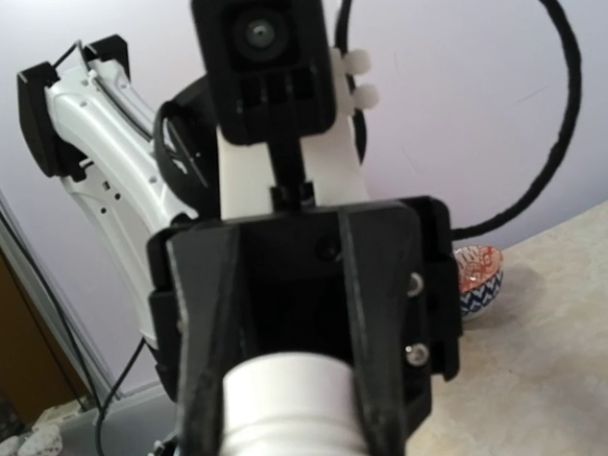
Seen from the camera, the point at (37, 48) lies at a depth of 0.66 m.
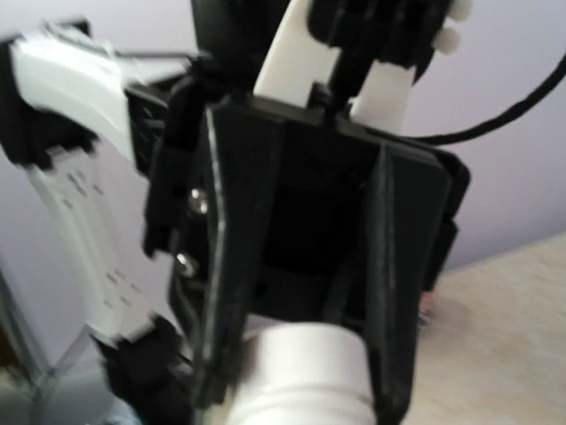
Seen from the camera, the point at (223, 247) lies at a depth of 0.11 m.
